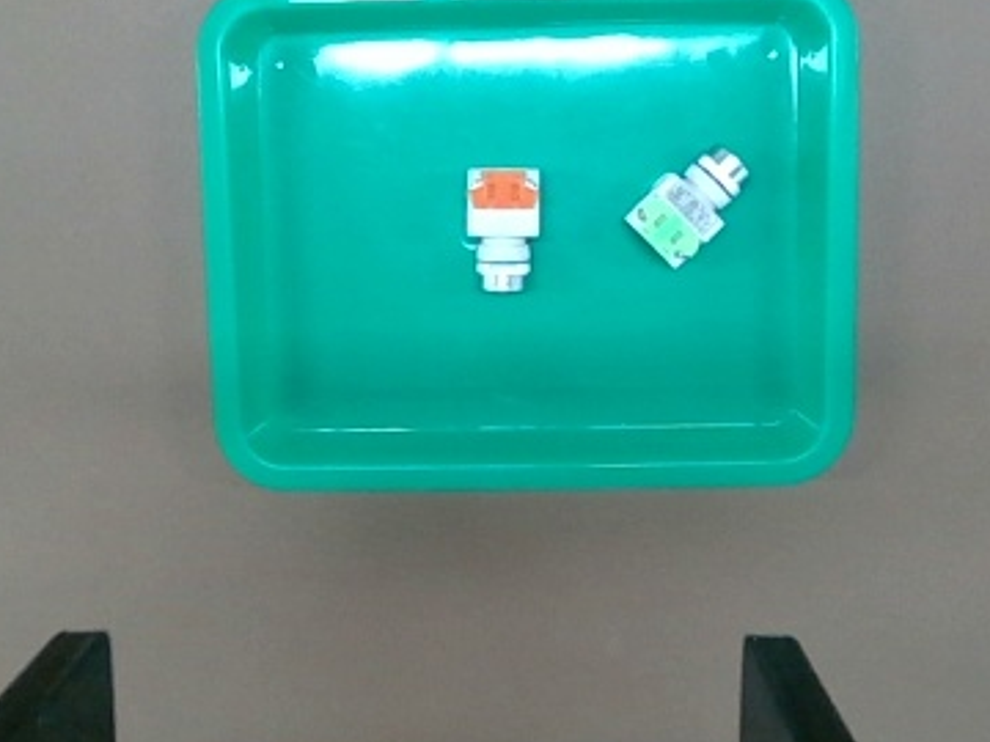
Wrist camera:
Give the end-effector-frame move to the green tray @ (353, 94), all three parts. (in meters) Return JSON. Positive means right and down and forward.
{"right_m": -0.067, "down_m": -0.113, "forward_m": 0.414}
